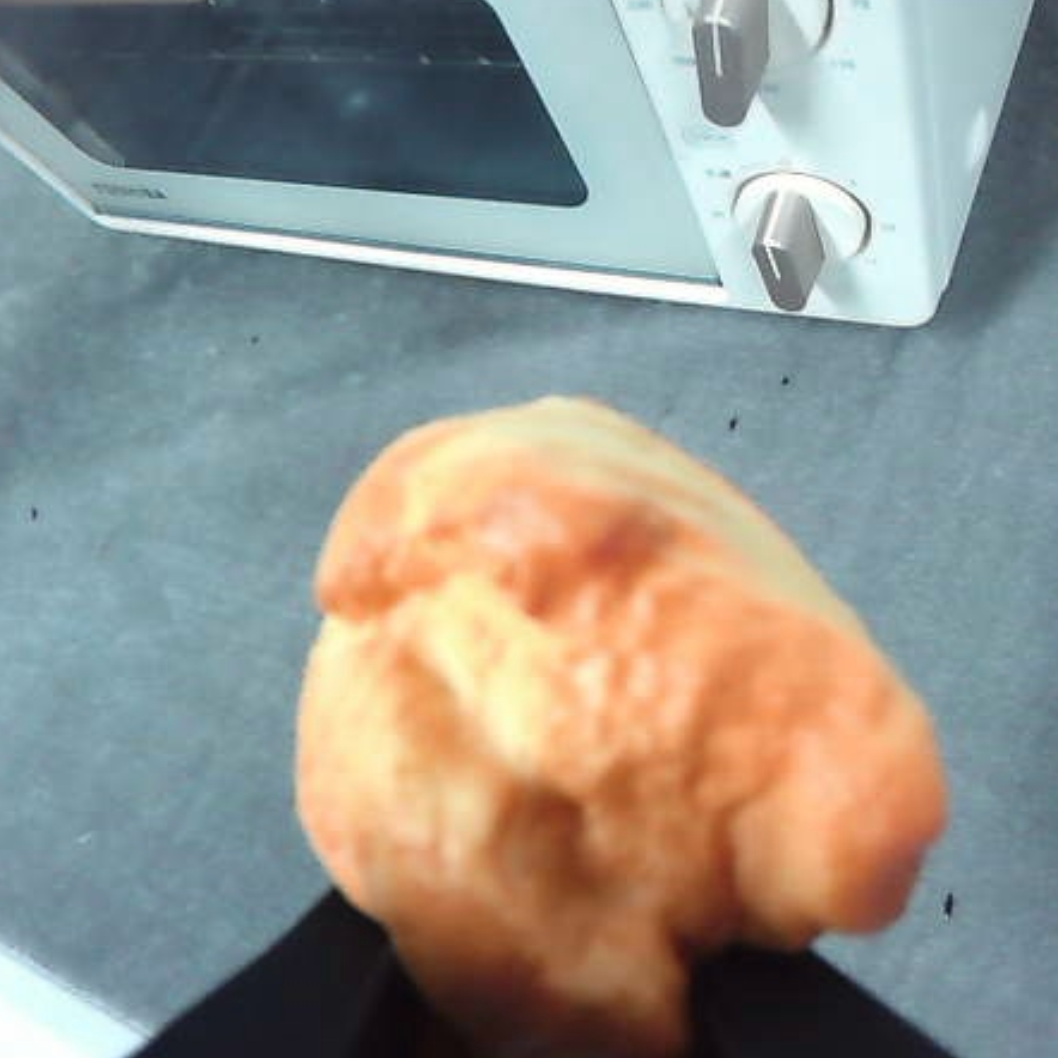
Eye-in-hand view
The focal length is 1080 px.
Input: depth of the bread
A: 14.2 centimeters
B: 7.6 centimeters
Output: B: 7.6 centimeters
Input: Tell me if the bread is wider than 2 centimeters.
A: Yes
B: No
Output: A: Yes
